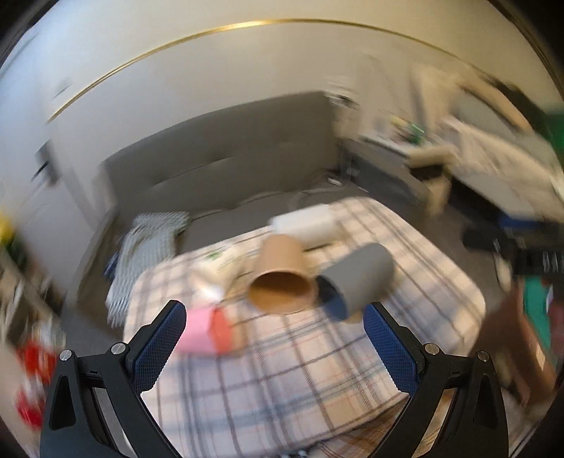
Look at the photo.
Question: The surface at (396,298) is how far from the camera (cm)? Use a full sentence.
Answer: In camera coordinates, the surface at (396,298) has a depth of 27.0 cm.

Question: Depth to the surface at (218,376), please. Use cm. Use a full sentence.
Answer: Measured from the camera, the surface at (218,376) is 23.2 cm away.

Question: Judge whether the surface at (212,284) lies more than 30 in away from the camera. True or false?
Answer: false

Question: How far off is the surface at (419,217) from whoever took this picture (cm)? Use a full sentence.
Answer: Seen from the camera, the surface at (419,217) lies at a depth of 64.6 cm.

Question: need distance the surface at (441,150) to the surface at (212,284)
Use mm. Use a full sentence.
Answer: Going straight from the surface at (441,150) to the surface at (212,284) covers 1217 mm.

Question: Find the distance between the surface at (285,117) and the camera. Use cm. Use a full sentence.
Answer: The camera is separated from the surface at (285,117) by 85.6 cm.

